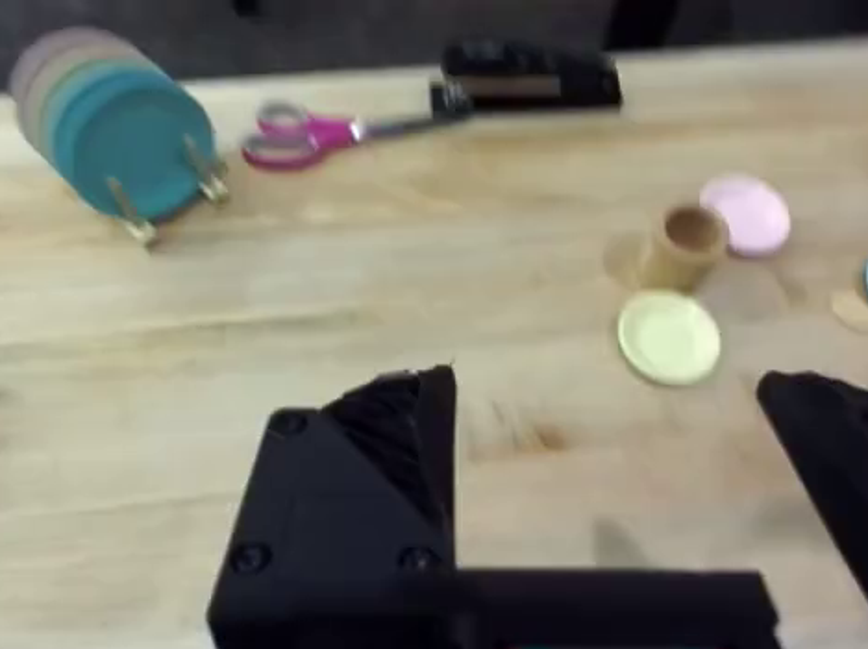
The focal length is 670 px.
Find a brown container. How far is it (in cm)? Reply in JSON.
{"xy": [687, 248], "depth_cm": 54.0}
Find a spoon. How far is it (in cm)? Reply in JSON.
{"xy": [855, 313], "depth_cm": 55.2}
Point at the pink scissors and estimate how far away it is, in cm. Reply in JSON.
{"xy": [300, 137], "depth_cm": 60.7}
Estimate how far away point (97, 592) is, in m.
0.44
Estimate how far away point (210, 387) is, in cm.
50.3
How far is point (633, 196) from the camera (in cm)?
60.1
